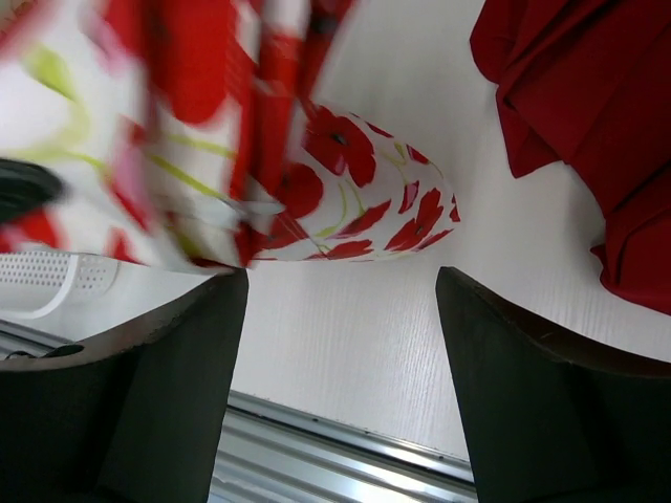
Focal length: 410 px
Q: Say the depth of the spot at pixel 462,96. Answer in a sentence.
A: The range from the camera to the spot at pixel 462,96 is 44.7 centimeters.
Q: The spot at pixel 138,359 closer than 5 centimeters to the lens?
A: no
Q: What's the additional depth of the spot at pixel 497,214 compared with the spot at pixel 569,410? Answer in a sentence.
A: The range offset of the spot at pixel 497,214 beyond the spot at pixel 569,410 is 34.4 centimeters.
